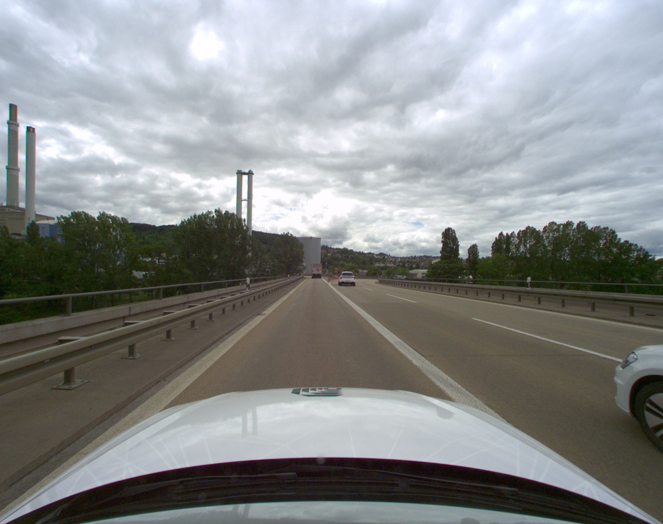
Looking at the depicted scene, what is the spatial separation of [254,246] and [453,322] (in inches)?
2727

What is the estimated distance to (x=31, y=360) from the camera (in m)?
2.77

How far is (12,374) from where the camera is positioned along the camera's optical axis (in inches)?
105

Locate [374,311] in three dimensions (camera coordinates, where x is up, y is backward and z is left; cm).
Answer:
(-193, -1223, -169)

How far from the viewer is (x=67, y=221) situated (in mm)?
65044

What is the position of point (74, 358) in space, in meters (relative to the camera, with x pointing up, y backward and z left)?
(-1.09, -3.31, 2.94)

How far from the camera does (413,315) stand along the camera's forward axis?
10965 mm

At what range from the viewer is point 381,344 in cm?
655

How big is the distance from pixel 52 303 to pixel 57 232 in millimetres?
18050

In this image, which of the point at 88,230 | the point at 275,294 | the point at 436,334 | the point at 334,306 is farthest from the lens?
the point at 88,230

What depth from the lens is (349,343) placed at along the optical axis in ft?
21.7

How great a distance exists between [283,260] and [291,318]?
224ft

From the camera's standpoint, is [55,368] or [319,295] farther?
[319,295]

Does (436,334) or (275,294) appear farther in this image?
(275,294)

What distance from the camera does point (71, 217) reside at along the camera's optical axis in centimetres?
6508

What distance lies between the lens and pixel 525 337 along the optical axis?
23.8ft

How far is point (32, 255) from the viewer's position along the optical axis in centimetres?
6602

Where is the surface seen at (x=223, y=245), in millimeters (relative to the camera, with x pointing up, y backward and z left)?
(3780, -70839, 25445)

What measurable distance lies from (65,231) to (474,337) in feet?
283

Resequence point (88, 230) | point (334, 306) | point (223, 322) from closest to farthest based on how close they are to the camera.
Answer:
point (223, 322), point (334, 306), point (88, 230)

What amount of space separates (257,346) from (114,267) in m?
84.3

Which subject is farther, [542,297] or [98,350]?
[542,297]

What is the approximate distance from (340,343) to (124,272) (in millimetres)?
83527
